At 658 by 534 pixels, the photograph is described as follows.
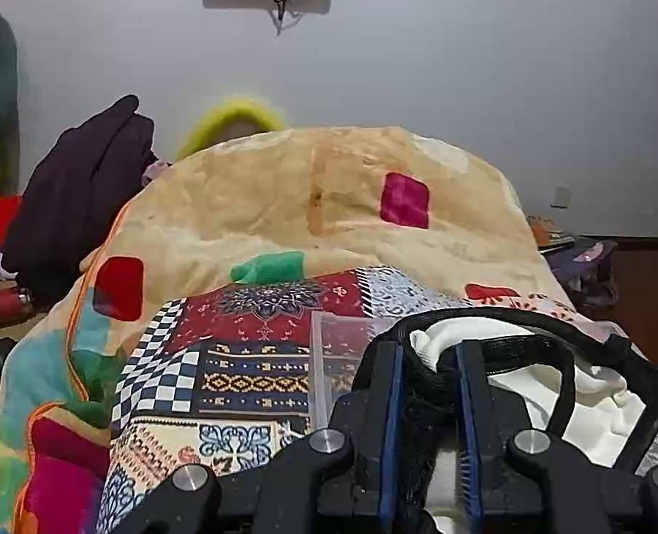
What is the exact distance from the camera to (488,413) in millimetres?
85

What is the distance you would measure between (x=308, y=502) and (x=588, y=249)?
1531 millimetres

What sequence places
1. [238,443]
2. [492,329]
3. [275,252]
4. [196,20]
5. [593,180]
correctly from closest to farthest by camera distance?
[492,329] → [238,443] → [275,252] → [196,20] → [593,180]

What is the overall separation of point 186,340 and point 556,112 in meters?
1.581

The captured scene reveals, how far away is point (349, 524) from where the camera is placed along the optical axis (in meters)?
0.067

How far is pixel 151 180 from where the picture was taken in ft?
2.604

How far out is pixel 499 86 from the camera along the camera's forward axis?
1.413 m

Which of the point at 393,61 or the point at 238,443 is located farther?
the point at 393,61

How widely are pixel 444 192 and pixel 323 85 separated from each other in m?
0.839

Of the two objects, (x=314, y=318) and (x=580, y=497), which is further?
(x=314, y=318)

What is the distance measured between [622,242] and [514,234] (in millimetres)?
1484

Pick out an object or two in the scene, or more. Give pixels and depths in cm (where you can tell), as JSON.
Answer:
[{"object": "pouch", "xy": [534, 391]}, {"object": "clear plastic bin", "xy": [343, 348]}, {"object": "patchwork bedspread", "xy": [227, 391], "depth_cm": 33.7}]

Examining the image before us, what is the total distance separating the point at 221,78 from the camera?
1.364 meters

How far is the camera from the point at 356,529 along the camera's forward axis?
0.221ft

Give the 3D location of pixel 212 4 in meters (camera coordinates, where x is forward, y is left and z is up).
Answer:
(1.231, 0.417, 0.811)

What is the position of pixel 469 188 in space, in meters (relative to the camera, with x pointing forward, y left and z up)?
(0.764, -0.249, 0.141)

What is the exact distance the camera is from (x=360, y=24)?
1.295 meters

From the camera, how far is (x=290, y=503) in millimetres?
66
